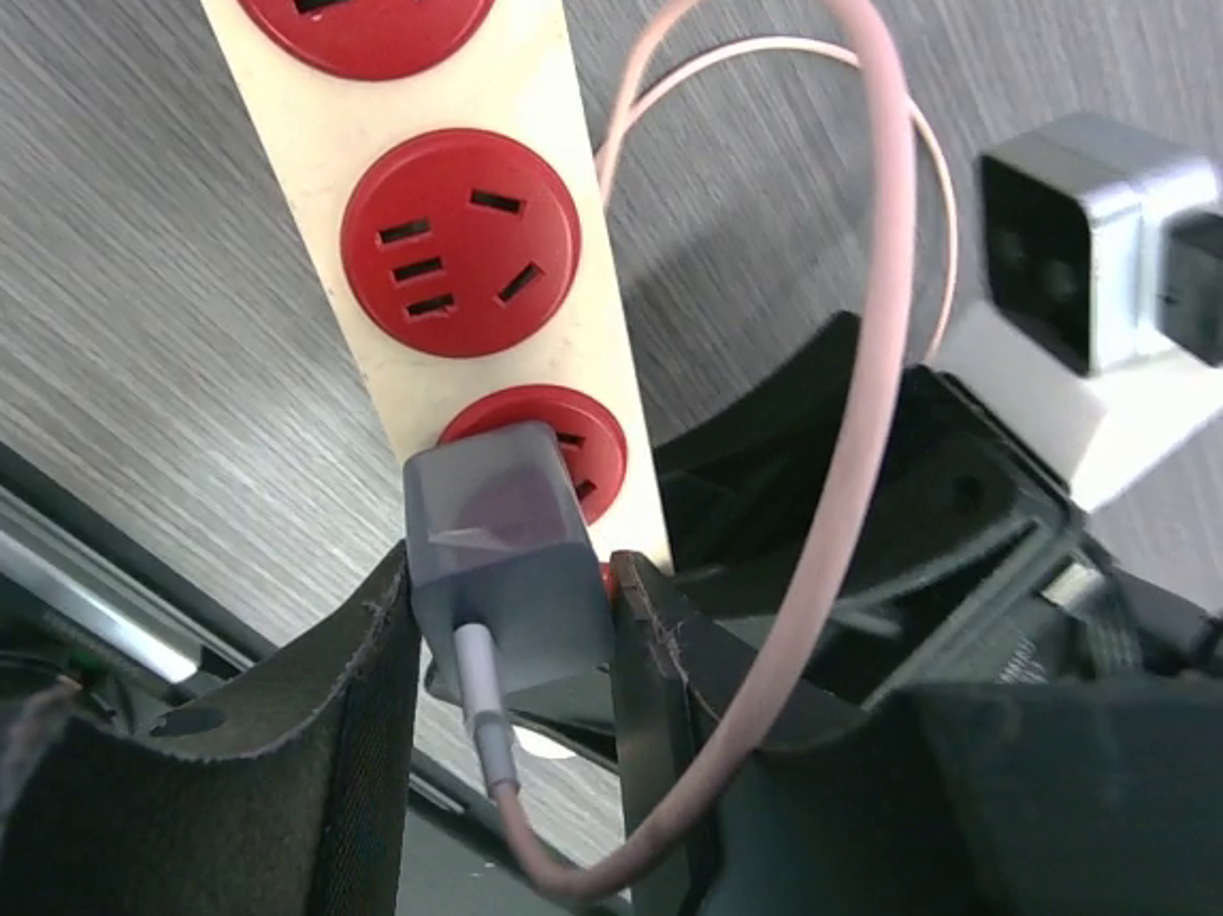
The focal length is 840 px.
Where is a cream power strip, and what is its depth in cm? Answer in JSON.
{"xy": [288, 103], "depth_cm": 11.2}
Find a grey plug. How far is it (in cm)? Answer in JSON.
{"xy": [501, 550], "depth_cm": 12.1}
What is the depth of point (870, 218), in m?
0.260
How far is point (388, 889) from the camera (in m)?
0.102
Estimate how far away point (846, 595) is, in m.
0.150
